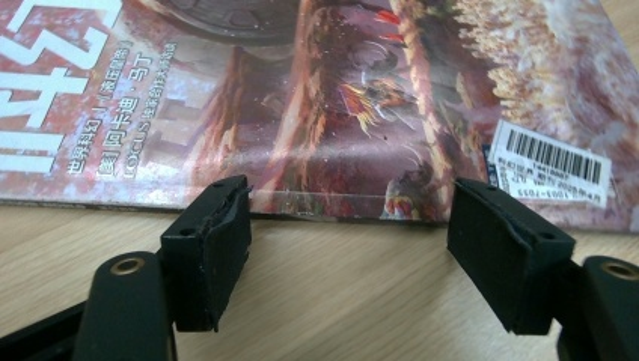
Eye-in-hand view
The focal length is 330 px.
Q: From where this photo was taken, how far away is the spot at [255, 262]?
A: 130 mm
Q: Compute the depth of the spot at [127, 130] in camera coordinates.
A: 142 mm
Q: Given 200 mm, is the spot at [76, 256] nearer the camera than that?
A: Yes
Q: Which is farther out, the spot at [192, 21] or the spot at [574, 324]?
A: The spot at [192, 21]
